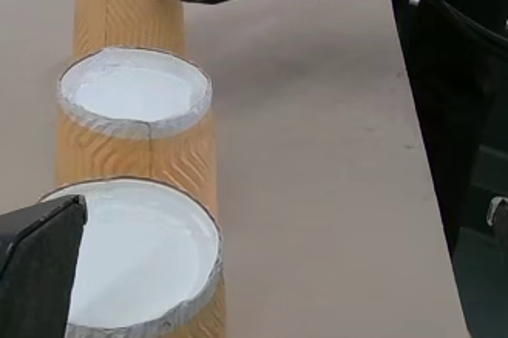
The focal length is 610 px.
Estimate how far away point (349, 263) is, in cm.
27.1
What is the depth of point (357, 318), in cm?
24.7
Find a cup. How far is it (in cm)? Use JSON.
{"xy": [135, 114], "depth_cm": 19.6}
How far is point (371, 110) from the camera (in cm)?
37.7
